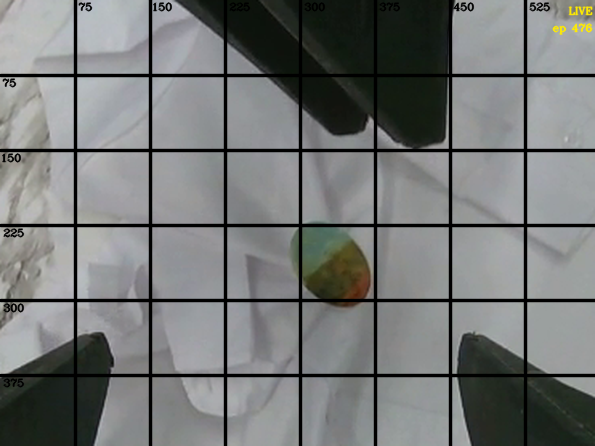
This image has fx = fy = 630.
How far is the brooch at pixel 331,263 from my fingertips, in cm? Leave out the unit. 13.6
